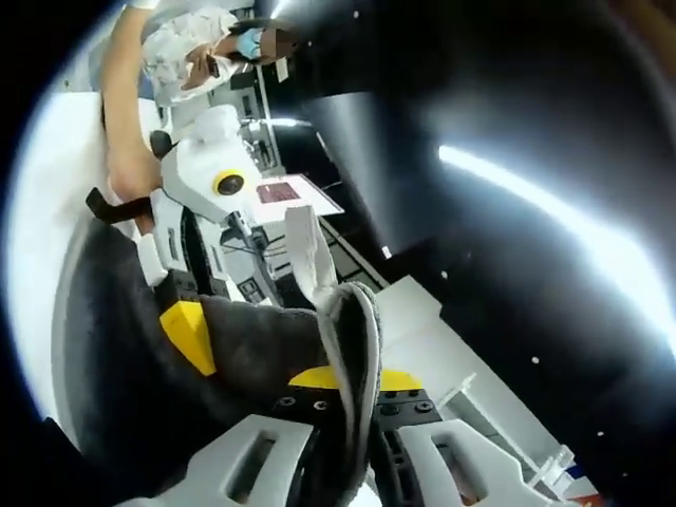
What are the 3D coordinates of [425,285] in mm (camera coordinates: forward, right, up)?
(3139, 1080, -317)

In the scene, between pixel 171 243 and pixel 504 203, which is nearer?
pixel 171 243

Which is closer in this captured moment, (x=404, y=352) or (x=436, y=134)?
(x=436, y=134)

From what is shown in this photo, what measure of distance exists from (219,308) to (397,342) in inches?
112.45

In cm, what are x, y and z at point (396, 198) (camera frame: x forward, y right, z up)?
(61.2, 13.0, 18.9)

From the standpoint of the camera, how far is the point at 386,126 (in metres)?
0.656

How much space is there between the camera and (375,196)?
59.1 cm

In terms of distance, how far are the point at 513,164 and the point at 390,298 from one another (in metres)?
2.240

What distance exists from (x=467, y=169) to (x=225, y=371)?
2.037 m

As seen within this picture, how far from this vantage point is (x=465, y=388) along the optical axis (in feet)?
5.515

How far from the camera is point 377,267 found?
4137 mm

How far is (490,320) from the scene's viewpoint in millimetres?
2224

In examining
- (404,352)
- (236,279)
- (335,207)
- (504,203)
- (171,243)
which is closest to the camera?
(171,243)

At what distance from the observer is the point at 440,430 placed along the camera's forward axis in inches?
2.01

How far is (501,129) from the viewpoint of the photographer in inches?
50.64

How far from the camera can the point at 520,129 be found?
1135 mm

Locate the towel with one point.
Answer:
(158, 370)

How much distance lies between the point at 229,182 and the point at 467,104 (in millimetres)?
2174
